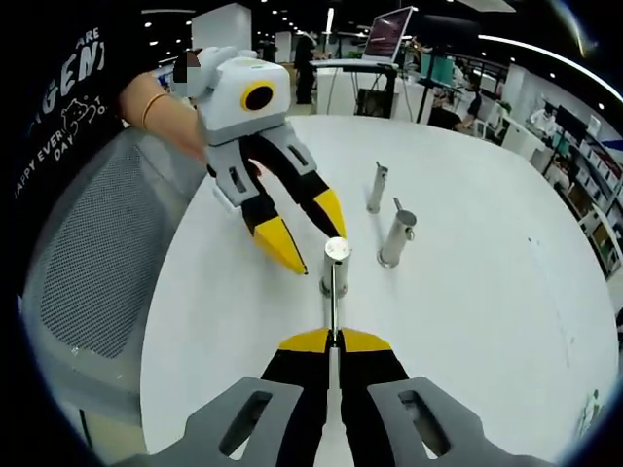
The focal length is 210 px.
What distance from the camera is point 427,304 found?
182 mm

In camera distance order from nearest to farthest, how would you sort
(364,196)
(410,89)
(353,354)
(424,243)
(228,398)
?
(228,398), (353,354), (424,243), (364,196), (410,89)

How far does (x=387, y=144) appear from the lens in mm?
403

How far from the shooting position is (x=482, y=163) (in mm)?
407

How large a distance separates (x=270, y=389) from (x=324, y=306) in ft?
0.437

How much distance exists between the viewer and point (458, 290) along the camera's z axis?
19.0cm

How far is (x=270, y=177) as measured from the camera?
0.308 metres

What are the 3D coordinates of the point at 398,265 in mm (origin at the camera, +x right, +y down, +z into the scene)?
(80, 30, 212)

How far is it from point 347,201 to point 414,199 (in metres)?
0.104

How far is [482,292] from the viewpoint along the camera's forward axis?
18.6 cm

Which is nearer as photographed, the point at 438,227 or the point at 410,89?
the point at 438,227

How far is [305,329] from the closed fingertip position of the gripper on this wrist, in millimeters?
51

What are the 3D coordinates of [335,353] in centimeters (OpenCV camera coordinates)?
(0.9, 9.7, 15.4)

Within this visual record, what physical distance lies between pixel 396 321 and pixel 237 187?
0.180 meters

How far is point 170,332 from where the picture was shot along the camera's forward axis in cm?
15.0

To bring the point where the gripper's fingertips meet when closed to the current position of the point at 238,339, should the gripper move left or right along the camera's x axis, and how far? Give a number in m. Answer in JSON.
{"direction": "left", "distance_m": 0.081}

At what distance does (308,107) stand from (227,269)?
3.543 meters

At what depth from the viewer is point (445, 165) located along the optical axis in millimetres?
366

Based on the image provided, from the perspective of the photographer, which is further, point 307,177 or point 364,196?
point 364,196

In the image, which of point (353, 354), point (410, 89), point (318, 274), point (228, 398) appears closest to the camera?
point (228, 398)

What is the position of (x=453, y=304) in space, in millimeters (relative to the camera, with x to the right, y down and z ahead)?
(137, 71, 180)

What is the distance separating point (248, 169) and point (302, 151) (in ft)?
0.171

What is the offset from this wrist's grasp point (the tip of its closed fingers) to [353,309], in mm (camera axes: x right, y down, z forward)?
(23, 5, 55)

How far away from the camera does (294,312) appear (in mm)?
177

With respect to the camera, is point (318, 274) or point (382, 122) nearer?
point (318, 274)

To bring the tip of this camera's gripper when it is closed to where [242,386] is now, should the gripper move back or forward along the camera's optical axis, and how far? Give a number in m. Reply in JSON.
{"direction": "back", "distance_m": 0.076}

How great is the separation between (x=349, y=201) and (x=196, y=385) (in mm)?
281
